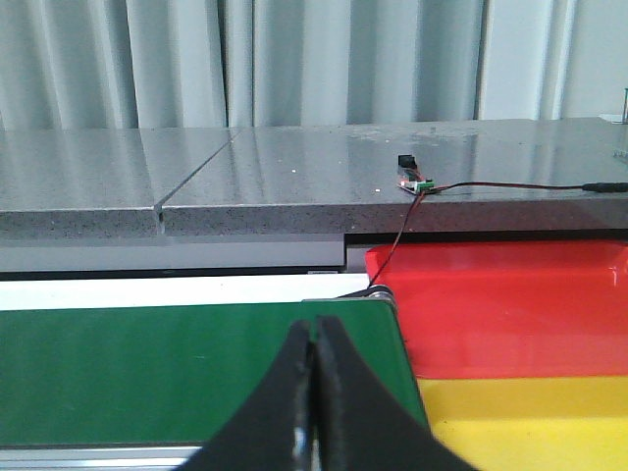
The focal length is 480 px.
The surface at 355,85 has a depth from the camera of 1189mm.
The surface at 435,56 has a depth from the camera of 1181mm.
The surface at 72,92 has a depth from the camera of 1208mm.
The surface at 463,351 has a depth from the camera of 446mm.
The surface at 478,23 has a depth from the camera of 1142mm.
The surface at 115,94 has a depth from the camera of 1188mm.
